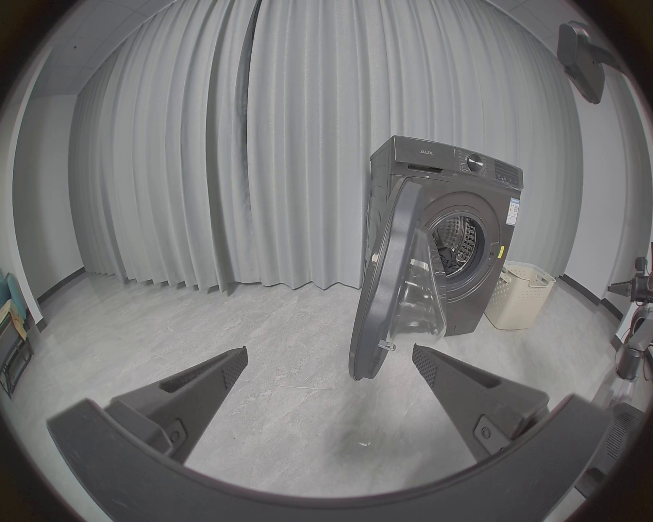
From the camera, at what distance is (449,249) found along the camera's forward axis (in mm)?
762

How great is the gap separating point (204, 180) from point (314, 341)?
1.011 m

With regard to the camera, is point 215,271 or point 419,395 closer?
point 419,395

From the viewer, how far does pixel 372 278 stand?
21.0 centimetres

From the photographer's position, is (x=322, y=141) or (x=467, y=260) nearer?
(x=467, y=260)

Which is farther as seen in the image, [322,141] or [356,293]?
[356,293]

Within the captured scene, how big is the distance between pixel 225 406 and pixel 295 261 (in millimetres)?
856

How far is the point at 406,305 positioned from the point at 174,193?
3.918 ft

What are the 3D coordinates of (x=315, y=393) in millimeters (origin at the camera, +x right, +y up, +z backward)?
(-36, -491, -555)

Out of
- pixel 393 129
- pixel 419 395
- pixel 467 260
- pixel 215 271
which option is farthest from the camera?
pixel 215 271

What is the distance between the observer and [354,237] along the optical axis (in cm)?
106.6

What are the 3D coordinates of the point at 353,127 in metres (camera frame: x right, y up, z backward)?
(0.154, 0.735, -0.828)

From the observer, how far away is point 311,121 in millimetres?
817

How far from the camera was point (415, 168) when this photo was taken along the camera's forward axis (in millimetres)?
482

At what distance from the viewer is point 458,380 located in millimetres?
56

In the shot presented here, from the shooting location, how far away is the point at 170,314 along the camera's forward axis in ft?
2.928

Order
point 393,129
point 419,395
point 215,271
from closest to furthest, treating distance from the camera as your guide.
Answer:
point 419,395, point 393,129, point 215,271

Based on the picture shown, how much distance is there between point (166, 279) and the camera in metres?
1.022

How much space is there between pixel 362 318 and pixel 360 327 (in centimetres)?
1.2

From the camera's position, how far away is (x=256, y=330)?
33.55 inches

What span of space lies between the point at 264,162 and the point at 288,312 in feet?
2.921

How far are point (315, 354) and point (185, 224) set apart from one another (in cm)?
101.6

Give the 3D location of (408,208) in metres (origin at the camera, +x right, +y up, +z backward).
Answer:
(0.116, 0.072, -0.228)
